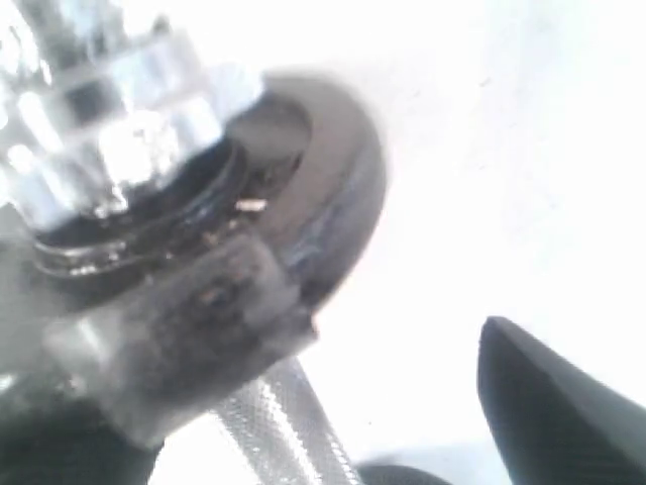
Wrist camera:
Is the gap between the camera and the point at (475, 345) smaller than 20 cm?
=> Yes
Is the point at (561, 448) more than 5.6 cm from where the picture was taken?
=> Yes
Give me the depth of the point at (571, 330). Use centimeters. Round it.
=> 17
What's the depth of the point at (643, 18) in this frame, in centimeters? Round it.
=> 13
What depth would a depth sensor at the camera report for the point at (443, 27), in centimeters? Round it.
=> 13
Please report the distance between the lens and the point at (617, 110). Use centimeters. Round it.
=> 14
What's the camera's distance to the point at (440, 61), in centimeters? Round it.
=> 13
